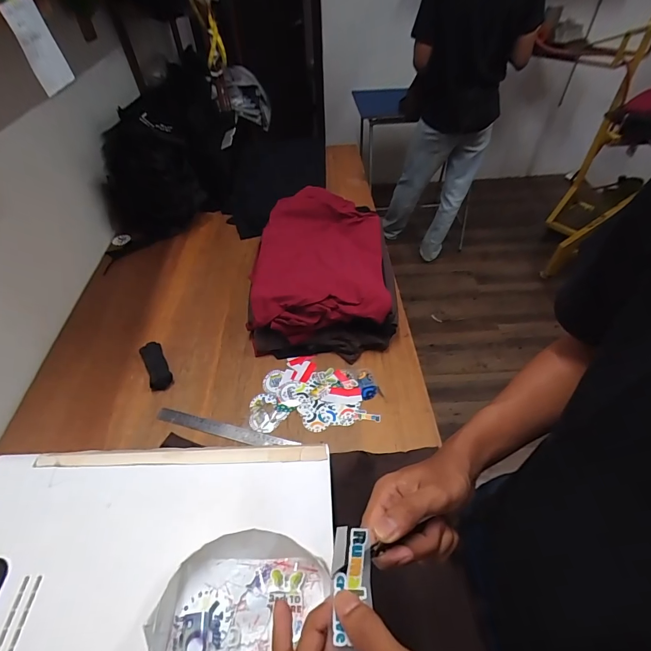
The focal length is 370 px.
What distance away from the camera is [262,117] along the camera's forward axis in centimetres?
199.9

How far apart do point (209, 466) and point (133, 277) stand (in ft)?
2.366

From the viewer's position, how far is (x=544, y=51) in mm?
2168

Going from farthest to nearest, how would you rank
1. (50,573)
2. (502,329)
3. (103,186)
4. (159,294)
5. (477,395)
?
(502,329)
(477,395)
(103,186)
(159,294)
(50,573)

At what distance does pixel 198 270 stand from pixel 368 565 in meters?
1.000

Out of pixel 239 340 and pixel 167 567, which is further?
pixel 239 340

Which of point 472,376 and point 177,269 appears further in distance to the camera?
point 472,376

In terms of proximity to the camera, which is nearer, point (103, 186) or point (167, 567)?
point (167, 567)

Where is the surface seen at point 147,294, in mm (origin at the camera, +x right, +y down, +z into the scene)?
(-497, -87, 1033)

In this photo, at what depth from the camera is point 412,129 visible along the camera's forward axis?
7.381ft

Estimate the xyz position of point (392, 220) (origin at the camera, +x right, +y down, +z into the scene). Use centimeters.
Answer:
(42.9, -67.3, 236.4)

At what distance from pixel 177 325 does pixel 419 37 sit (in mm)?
1585

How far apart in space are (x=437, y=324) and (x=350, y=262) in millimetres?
1122

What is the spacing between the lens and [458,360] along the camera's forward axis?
72.16 inches

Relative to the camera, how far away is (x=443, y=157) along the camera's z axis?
1.961m

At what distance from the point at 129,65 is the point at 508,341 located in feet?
6.644

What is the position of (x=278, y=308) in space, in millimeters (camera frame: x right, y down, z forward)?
(-104, -38, 826)

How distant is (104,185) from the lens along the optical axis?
3.882ft

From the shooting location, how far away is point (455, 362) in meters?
1.820

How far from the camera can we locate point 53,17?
1.073 metres

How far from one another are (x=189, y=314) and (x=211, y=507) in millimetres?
599

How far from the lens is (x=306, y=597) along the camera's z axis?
437mm

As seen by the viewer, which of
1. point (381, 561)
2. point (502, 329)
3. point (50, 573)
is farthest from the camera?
point (502, 329)
